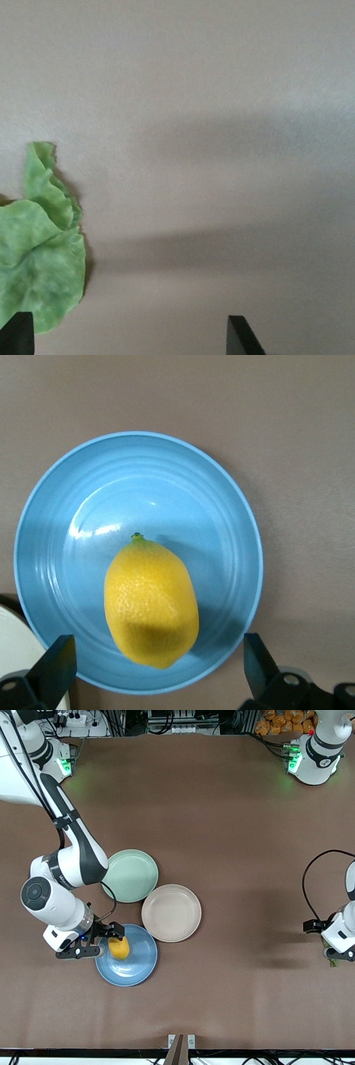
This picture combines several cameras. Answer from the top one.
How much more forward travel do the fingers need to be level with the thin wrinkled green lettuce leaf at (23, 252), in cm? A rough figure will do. 8 centimeters
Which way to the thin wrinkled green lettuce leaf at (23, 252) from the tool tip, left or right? left
